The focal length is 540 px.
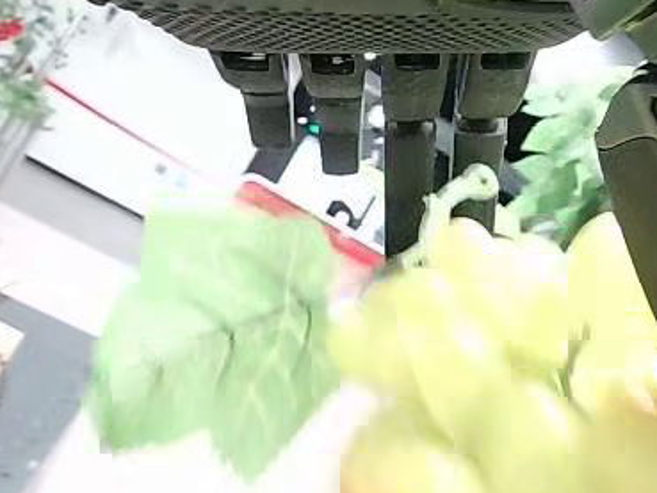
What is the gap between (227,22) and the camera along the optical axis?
0.283ft

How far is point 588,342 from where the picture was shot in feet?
0.350

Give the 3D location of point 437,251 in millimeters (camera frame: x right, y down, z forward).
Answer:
(28, 1, 135)

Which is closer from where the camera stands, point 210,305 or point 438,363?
point 438,363

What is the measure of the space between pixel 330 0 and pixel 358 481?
3.19 inches

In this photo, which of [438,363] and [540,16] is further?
[438,363]

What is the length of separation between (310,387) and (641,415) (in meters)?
0.073

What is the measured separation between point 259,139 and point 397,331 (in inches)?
2.53

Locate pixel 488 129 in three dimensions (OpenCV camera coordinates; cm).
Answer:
(4.6, -3.4, 14.9)

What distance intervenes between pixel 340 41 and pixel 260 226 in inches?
2.89

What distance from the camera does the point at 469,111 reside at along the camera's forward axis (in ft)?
0.430

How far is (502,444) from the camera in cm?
9.3

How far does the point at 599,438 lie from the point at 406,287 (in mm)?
47

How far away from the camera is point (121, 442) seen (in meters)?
0.131

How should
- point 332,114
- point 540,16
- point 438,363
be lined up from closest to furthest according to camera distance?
point 540,16 → point 438,363 → point 332,114

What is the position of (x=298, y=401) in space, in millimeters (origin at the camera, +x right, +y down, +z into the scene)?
(-7, 37, 133)

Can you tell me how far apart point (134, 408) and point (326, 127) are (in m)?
0.084

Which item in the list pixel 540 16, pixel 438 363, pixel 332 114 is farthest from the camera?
pixel 332 114

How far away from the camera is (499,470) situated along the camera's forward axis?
92 millimetres

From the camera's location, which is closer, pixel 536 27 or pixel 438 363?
pixel 536 27

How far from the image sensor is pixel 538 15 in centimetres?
7.2

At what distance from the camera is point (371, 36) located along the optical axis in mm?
84

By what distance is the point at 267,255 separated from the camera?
0.494 ft
